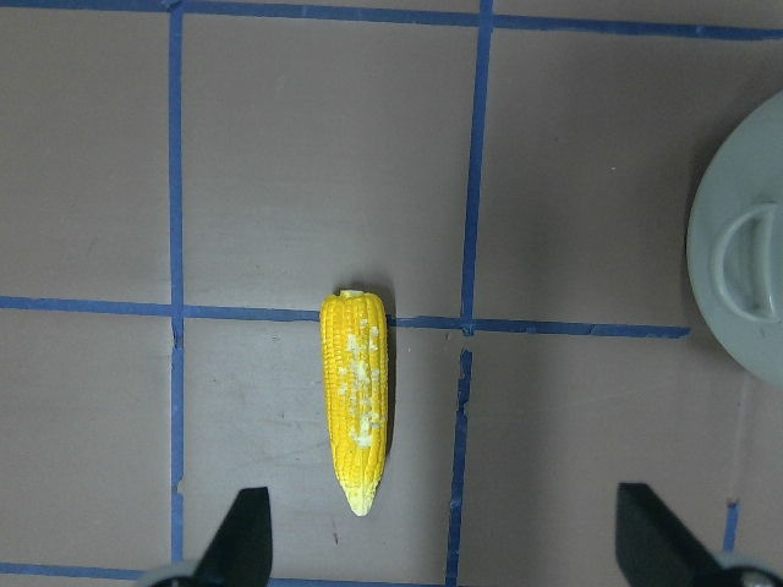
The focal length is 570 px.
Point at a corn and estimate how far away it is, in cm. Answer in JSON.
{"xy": [355, 349], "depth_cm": 42.0}
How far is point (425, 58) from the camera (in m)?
0.437
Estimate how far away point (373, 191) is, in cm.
45.1
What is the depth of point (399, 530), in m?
0.490
